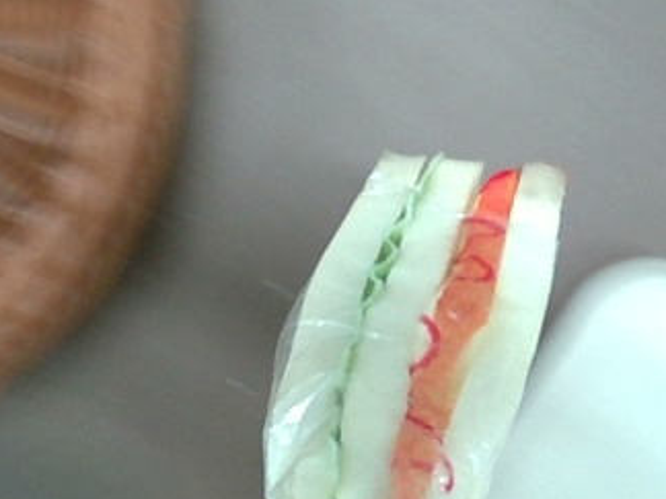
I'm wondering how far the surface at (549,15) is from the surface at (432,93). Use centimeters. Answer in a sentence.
The distance is about 5.3 cm.
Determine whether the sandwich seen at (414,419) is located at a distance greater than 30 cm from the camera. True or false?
False.
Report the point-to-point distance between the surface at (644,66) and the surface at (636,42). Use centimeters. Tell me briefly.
Around 1.0 cm, point to point.
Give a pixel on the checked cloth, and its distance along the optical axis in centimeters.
I can't see the checked cloth here.
